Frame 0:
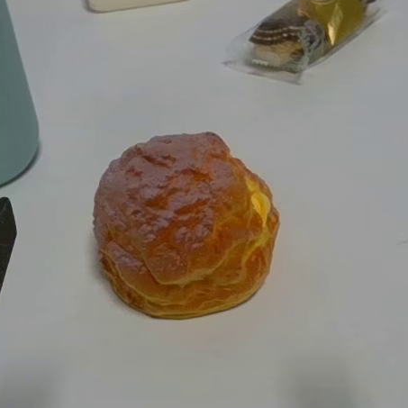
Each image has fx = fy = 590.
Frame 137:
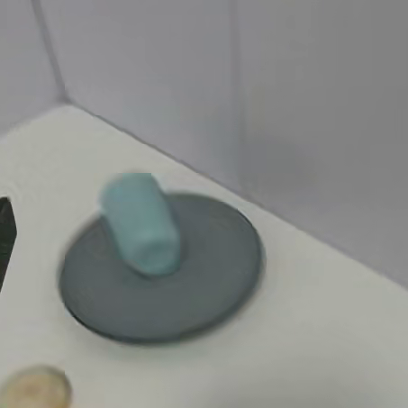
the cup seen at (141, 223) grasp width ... 0.070 m.
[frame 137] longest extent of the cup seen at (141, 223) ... 0.126 m.
